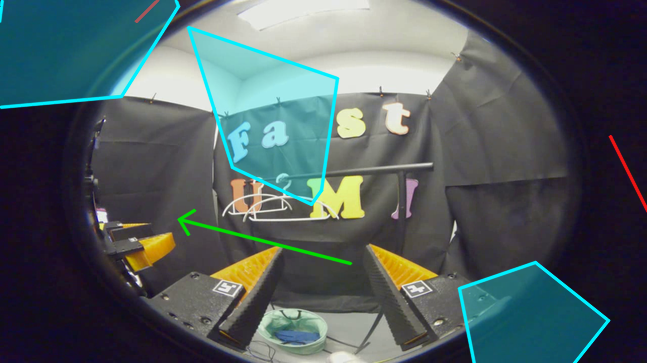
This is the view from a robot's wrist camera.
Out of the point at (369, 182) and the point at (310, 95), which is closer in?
point at (369, 182)
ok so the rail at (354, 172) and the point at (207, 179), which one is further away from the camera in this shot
point at (207, 179)
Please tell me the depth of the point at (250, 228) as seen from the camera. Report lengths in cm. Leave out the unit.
107.1
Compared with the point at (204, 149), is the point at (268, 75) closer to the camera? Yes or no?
no
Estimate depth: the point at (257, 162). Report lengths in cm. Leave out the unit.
112.4
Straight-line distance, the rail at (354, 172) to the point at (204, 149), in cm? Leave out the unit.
130.8
